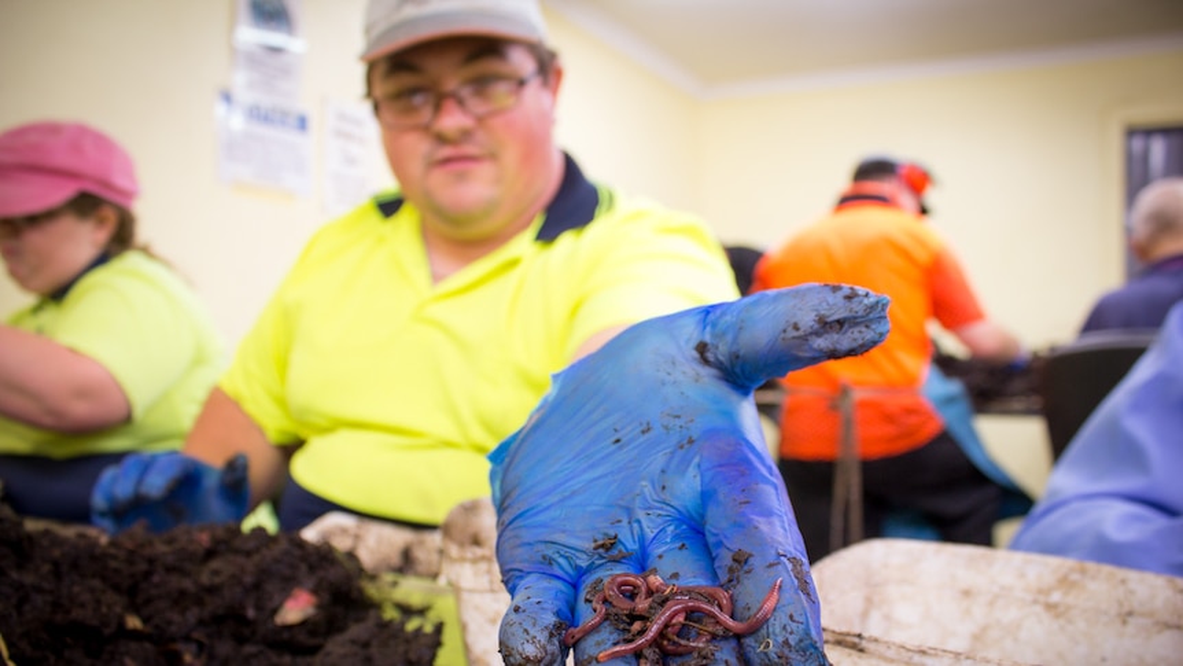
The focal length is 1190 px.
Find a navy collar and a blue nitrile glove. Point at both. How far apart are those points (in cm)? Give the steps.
Navy collar: pixel (559, 208), depth ≈ 112.4 cm
Blue nitrile glove: pixel (169, 492), depth ≈ 112.6 cm
Offset in the image plane ≈ 45.7 cm
Depth offset = 112.6 - 112.4 = 0.2 cm
Total distance = sqrt(offset in the image plane^2 + depth offset^2) = sqrt(45.7^2 + 0.2^2) = 45.7 cm
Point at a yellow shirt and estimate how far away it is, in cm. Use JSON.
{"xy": [452, 341], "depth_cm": 107.6}
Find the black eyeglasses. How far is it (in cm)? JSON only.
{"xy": [463, 94], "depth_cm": 104.5}
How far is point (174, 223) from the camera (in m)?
1.24
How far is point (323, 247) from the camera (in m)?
1.16
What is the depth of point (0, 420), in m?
1.11
